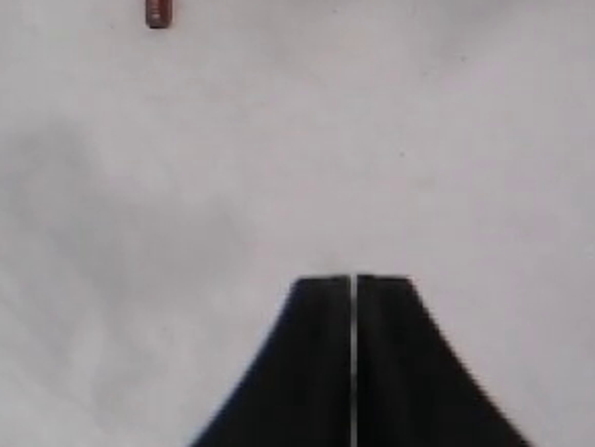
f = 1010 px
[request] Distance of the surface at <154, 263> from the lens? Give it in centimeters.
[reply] The distance from the camera to the surface at <154, 263> is 34.7 cm.
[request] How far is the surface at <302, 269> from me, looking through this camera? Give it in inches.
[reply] The distance between the lens and the surface at <302, 269> is 14.0 in.
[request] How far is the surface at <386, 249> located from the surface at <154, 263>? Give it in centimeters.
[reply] Straight-line distance, the surface at <386, 249> to the surface at <154, 263>: 8.1 cm.
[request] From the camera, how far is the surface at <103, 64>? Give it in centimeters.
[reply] Along the camera's viewing axis, the surface at <103, 64> is 36.3 cm out.
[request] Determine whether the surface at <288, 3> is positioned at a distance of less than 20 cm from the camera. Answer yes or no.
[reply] no
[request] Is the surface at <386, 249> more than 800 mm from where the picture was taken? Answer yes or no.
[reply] no
